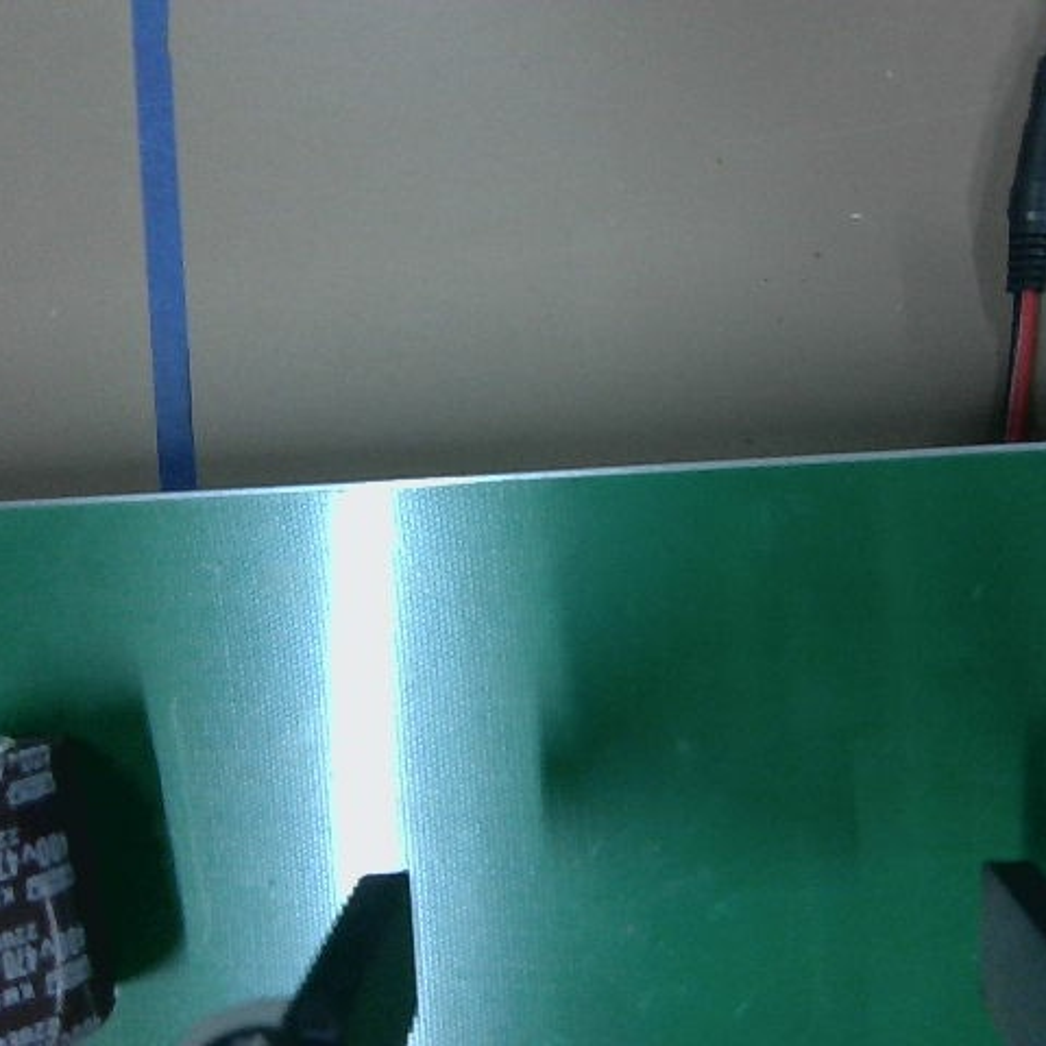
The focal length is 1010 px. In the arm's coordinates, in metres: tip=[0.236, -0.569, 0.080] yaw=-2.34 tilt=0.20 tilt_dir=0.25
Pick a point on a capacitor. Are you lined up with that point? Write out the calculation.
Capacitor: pixel (11, 970)
Going straight down, the gripper lands at: (699, 866)
Error right in the image ≈ -0.118 m
Error up in the image ≈ -0.017 m
Image right, in the arm's axes = (cos(yaw), sin(yaw)) = (cos(-2.34), sin(-2.34)) = (-0.696, -0.718)
Image up, in the arm's axes = (-sin(yaw), cos(yaw)) = (0.718, -0.696)
Move = error right × image right + error up × image up = -0.118 × (-0.696, -0.718) + (-0.017) × (0.718, -0.696) = (0.070, 0.097) m
Goal = tip + move = (0.236, -0.569) + (0.070, 0.097) = (0.306, -0.472) m
Length of the move = √(0.070² + 0.097²) = 0.120 m
Lined up (within 0.02 m)? 0.120 ≥ 0.02, so no
